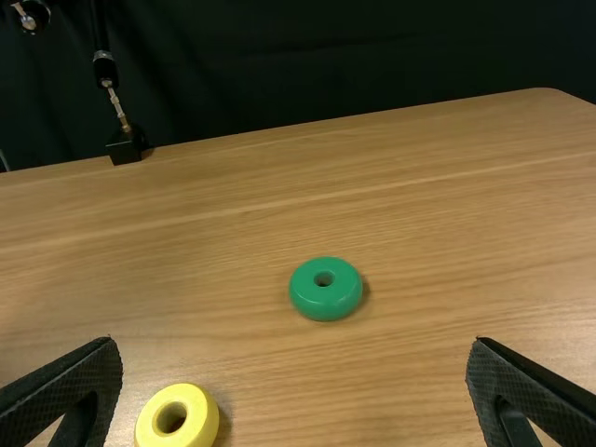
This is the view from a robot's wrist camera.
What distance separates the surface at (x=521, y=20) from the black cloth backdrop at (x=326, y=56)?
Close to 32.7 cm.
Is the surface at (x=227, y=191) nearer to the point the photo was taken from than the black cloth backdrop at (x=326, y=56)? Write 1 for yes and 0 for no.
1
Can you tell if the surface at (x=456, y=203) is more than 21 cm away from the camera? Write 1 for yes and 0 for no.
1
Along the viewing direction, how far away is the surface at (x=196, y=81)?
About 67.0 cm from the camera.
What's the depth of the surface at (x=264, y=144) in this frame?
I'd say 55.6 cm.
